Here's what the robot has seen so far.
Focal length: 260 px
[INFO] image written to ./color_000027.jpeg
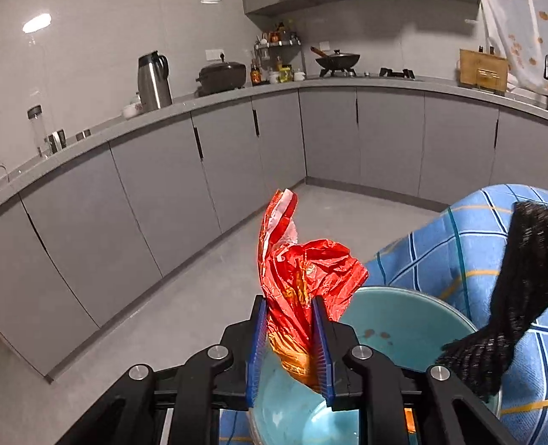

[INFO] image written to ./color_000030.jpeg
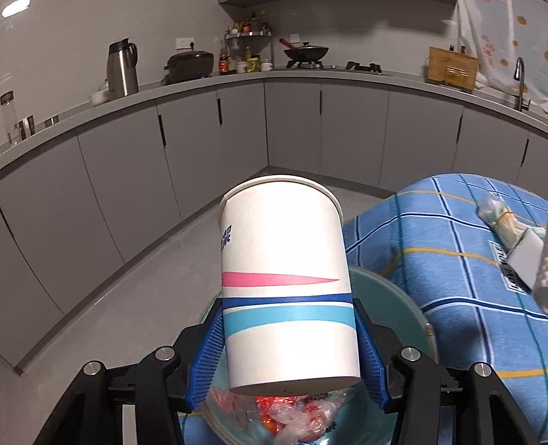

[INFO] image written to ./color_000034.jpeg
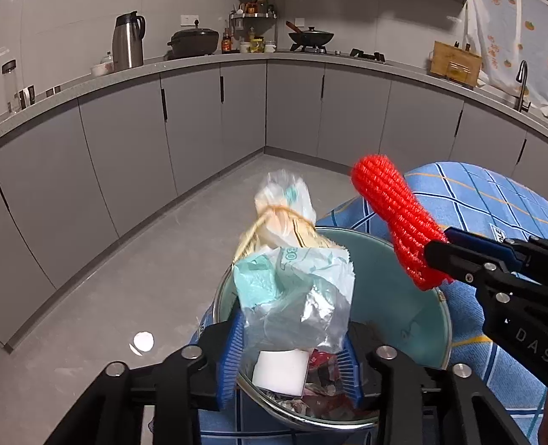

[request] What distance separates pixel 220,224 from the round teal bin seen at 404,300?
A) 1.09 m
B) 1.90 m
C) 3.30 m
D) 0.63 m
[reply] A
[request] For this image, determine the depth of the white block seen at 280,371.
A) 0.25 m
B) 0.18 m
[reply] A
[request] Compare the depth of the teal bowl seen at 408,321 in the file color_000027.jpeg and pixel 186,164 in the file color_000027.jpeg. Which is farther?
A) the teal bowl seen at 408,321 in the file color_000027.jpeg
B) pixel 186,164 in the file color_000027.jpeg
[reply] B
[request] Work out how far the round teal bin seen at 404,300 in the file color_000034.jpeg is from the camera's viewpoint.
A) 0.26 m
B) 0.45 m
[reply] A
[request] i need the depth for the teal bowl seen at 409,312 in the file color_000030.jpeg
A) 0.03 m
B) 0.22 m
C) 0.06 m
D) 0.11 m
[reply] B
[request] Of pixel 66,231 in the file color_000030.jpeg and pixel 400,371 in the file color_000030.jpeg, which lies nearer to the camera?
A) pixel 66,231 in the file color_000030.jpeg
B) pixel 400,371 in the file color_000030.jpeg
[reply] B
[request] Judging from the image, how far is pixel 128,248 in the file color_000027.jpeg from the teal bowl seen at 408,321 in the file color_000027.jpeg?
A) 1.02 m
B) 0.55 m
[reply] A
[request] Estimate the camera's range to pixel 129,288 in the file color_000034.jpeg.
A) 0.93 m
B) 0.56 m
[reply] A
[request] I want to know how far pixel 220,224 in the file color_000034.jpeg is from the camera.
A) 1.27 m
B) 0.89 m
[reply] A
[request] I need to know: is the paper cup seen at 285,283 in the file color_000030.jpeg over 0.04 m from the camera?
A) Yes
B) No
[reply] A
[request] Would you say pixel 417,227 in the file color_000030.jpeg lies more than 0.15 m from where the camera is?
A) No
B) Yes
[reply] B
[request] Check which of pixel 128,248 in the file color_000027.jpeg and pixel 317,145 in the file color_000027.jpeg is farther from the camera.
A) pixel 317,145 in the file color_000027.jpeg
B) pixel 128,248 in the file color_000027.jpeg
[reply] A
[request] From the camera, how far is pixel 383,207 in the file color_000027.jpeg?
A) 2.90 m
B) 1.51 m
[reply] B
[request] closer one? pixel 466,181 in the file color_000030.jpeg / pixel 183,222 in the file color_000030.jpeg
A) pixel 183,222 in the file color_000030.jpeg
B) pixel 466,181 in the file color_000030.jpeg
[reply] B
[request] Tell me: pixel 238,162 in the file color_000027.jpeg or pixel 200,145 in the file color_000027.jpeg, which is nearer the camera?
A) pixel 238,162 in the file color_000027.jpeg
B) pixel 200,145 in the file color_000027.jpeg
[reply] B
